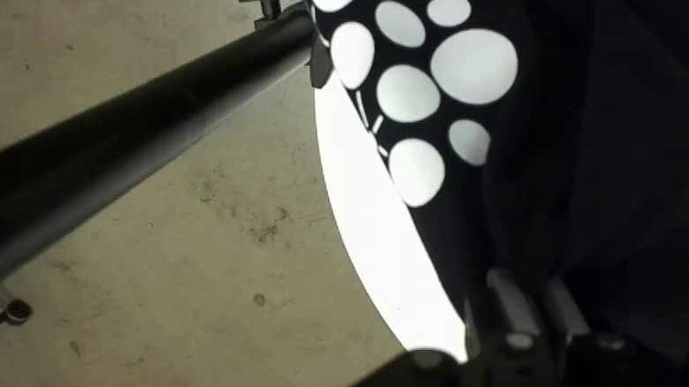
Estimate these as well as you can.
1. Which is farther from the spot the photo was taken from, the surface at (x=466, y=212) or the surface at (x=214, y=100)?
The surface at (x=214, y=100)
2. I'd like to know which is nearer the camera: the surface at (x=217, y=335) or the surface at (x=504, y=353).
The surface at (x=504, y=353)
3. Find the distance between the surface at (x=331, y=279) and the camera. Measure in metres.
1.598 m
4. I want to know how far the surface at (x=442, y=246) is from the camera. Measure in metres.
0.183 m
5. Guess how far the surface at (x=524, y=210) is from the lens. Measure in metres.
0.172 m
